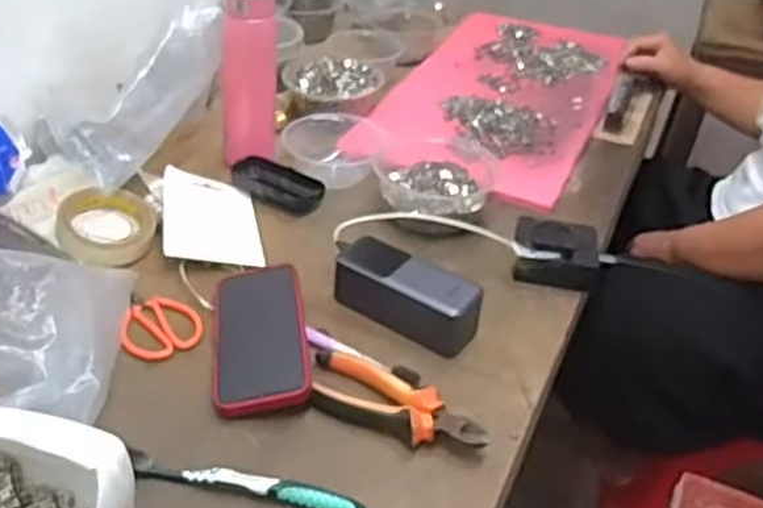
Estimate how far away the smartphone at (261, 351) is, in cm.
69.1
